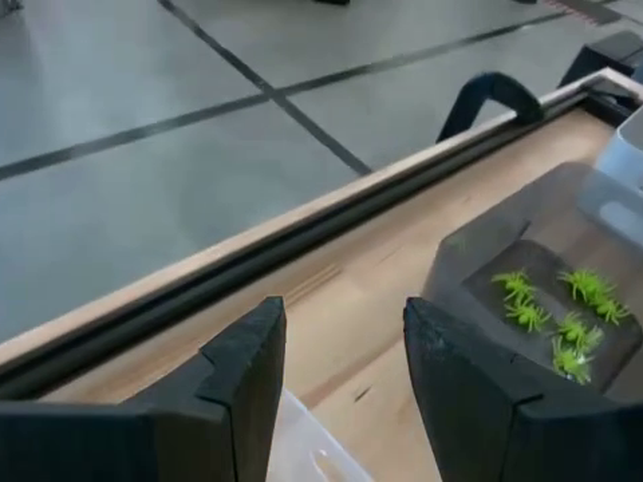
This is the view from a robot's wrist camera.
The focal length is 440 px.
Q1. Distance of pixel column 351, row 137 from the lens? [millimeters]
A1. Roughly 2042mm.

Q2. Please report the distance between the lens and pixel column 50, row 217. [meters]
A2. Approximately 1.421m.

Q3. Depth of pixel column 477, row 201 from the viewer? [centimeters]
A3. 42.7cm, roughly.

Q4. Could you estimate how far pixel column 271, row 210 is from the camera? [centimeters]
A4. Close to 161.2cm.

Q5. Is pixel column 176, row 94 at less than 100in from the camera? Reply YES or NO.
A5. YES

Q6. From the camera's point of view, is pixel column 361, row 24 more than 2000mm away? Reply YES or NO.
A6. YES

